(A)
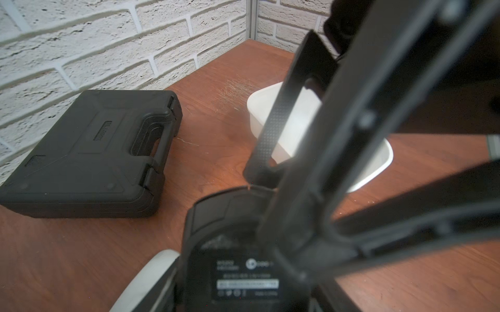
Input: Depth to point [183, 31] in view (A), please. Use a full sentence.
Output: From where the picture was taken, point [183, 31] in view (A) is about 475 mm away.
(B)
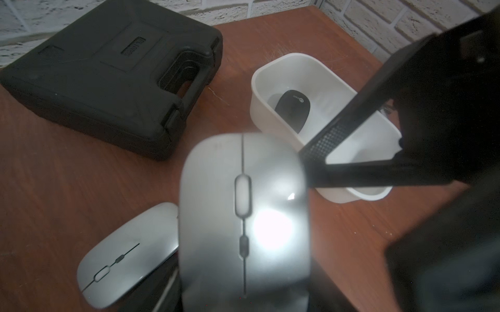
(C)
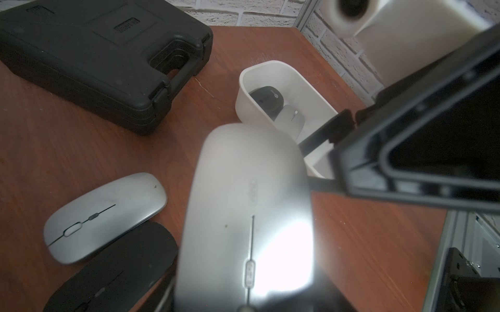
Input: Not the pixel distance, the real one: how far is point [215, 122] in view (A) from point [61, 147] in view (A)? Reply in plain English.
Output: Straight-line distance, point [215, 122] in view (A) to point [61, 147] in view (A): 257 mm.
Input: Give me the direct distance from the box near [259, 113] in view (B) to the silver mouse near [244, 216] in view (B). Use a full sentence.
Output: The box near [259, 113] in view (B) and the silver mouse near [244, 216] in view (B) are 234 mm apart.
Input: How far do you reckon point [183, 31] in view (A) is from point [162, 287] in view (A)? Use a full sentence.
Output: Going straight from point [183, 31] in view (A) to point [162, 287] in view (A) covers 570 mm.
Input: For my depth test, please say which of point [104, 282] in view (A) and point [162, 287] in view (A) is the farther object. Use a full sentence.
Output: In terms of distance to the camera, between point [104, 282] in view (A) and point [162, 287] in view (A) the larger belongs to point [104, 282] in view (A).
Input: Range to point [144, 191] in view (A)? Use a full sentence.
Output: The estimated depth of point [144, 191] in view (A) from the camera is 237 mm.
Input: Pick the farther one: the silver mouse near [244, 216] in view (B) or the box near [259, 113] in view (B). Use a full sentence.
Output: Depth comparison of the silver mouse near [244, 216] in view (B) and the box near [259, 113] in view (B): the farther is the box.
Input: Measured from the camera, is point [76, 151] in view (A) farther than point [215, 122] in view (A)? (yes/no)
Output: no
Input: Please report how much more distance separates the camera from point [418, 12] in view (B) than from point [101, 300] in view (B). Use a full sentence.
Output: Subtracting the depth of point [101, 300] in view (B) from that of point [418, 12] in view (B) gives 273 mm.
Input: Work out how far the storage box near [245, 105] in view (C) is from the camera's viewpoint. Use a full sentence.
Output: Judging by eye, the storage box near [245, 105] in view (C) is 300 mm from the camera.
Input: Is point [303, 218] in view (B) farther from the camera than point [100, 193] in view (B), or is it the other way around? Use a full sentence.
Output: Of point [303, 218] in view (B) and point [100, 193] in view (B), the more distant from the viewpoint is point [100, 193] in view (B).
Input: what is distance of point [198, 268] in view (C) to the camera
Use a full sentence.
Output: The distance between the lens and point [198, 268] in view (C) is 60 mm.
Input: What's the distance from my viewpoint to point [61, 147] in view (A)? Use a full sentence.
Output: Point [61, 147] in view (A) has a depth from the camera of 264 mm.
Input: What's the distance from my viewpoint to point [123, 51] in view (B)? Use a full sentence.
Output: Along the camera's viewing axis, point [123, 51] in view (B) is 235 mm out.
